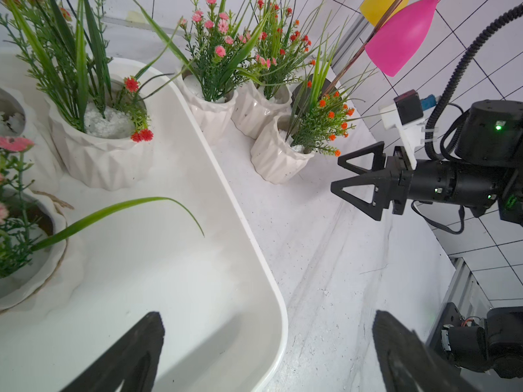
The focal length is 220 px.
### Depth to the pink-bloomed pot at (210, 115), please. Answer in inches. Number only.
11

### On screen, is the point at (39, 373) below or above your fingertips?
below

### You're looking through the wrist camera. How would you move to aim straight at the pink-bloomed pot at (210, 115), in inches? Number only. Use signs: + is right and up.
-3, 2

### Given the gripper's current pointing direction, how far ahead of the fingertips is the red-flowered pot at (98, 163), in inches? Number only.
5

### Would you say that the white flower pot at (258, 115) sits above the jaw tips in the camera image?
yes

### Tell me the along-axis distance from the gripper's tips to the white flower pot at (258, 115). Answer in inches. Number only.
13

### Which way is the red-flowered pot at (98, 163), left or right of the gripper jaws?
left

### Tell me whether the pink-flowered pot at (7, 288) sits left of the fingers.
yes

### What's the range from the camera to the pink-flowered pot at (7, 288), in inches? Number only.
5

